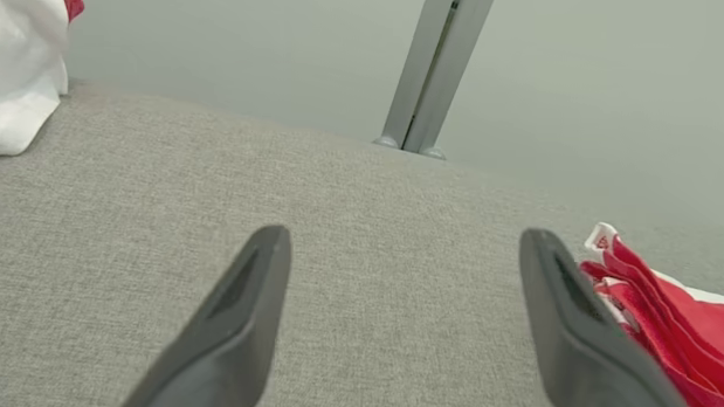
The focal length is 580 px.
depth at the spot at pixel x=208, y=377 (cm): 7
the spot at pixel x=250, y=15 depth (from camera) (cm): 67
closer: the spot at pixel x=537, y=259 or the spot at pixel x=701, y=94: spot at pixel x=537, y=259
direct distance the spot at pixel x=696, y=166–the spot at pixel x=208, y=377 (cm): 91
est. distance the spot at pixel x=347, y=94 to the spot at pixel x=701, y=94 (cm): 48
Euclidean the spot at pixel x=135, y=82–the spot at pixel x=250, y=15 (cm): 17
